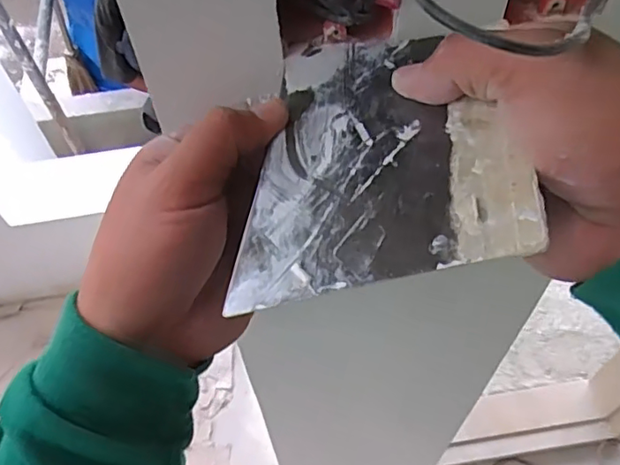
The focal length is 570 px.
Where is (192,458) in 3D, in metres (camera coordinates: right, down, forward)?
(-0.283, 0.546, 1.385)

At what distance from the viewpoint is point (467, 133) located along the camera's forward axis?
20.8 centimetres

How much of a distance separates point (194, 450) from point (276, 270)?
1.353 metres

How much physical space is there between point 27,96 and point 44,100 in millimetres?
147

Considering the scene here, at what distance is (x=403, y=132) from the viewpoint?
0.718 ft

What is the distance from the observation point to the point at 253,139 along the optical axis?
23.3 cm

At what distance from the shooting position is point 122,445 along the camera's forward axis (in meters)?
0.225

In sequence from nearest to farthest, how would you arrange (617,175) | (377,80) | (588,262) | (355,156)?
(617,175)
(588,262)
(355,156)
(377,80)

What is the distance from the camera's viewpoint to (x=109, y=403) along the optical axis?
0.732 feet

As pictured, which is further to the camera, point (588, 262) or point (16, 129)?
point (16, 129)

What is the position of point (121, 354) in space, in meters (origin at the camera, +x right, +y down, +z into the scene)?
(-0.073, 0.048, 0.223)

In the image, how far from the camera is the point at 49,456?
0.224 m

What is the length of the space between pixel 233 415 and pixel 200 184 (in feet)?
4.321

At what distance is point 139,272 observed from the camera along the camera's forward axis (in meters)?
0.217

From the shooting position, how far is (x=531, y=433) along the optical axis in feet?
4.301

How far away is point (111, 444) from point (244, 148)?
0.128 meters

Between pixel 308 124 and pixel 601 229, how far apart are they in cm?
11.7

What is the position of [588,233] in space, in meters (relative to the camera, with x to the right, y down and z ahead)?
(0.093, 0.000, 0.192)

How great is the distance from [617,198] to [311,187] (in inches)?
3.96

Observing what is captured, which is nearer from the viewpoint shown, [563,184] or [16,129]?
[563,184]

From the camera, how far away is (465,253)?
0.171 metres

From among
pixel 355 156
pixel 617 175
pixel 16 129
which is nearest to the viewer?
pixel 617 175

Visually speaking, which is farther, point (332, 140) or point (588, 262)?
point (332, 140)
